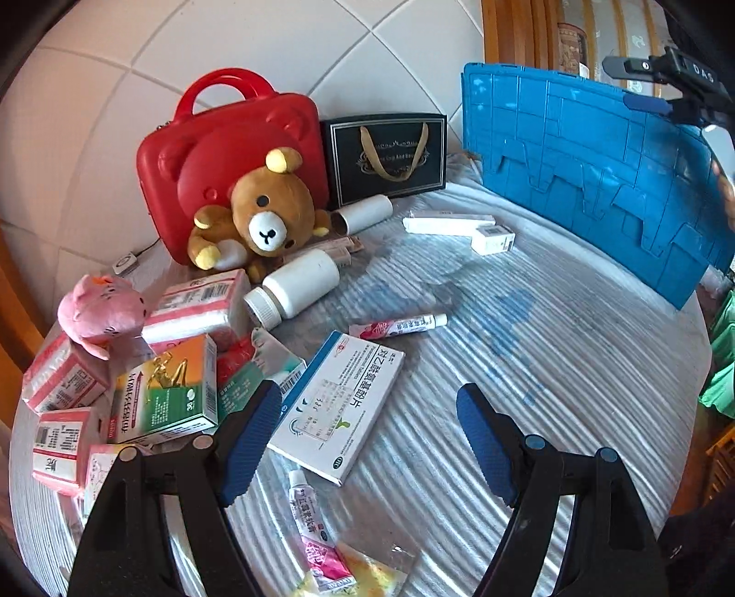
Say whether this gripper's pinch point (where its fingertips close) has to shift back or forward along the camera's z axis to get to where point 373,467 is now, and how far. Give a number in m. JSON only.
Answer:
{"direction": "forward", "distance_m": 0.052}

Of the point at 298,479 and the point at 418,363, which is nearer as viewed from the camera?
the point at 298,479

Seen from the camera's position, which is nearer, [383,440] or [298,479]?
[298,479]

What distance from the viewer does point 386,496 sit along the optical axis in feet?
0.543

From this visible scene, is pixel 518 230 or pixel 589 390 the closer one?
pixel 589 390

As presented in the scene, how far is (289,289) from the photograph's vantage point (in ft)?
0.896

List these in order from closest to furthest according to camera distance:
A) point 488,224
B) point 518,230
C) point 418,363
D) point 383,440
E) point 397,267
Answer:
point 383,440, point 418,363, point 397,267, point 488,224, point 518,230

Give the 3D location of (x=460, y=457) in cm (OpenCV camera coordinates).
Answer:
(7.1, 10.9, 18.2)

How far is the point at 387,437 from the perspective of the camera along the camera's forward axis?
0.201 meters

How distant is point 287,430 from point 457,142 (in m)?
0.999

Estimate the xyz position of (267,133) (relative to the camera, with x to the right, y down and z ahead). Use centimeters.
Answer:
(-13.7, -24.9, 32.3)

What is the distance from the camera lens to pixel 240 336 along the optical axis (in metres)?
0.258

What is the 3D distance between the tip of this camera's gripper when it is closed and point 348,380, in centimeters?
9.4

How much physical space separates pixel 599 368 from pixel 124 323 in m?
0.502

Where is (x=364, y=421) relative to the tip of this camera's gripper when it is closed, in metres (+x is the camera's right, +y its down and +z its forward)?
(-0.001, 0.045, 0.063)

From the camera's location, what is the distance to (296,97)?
1.084ft

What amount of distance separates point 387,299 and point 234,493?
0.270 m

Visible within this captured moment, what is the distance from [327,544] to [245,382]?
5.70 inches

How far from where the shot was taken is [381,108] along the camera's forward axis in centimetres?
63.5

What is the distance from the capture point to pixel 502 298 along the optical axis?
1.008 feet

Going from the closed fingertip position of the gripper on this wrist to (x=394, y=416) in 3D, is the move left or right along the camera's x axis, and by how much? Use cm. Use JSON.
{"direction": "right", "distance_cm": 2.4}

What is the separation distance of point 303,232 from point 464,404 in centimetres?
29.9

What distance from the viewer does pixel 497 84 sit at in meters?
0.345

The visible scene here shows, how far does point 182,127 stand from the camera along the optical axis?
0.853 feet

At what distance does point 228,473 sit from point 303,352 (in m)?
0.206

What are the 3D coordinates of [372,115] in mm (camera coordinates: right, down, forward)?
(13, -346, 412)

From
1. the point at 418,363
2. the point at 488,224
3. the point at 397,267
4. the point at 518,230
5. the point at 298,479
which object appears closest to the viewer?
the point at 298,479
